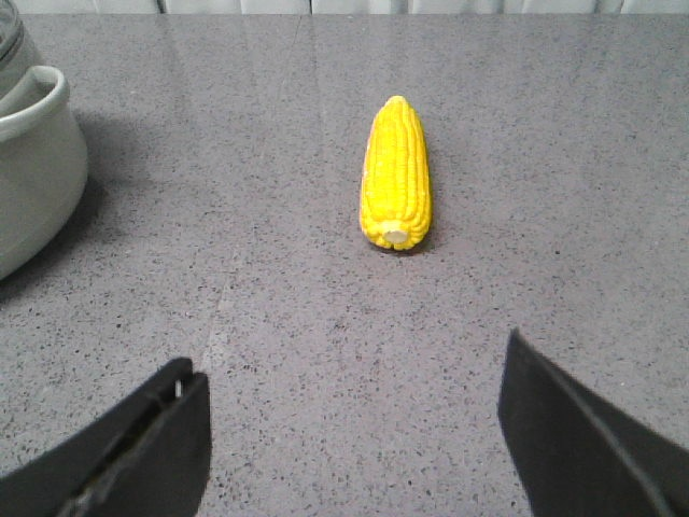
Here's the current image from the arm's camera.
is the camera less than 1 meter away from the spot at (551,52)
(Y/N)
Y
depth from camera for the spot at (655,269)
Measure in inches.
14.6 inches
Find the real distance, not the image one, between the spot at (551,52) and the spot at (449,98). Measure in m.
0.155 meters
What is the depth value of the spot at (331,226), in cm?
41.2 centimeters
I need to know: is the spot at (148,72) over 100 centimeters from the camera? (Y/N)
N
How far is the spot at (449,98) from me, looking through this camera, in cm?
53.7 centimeters
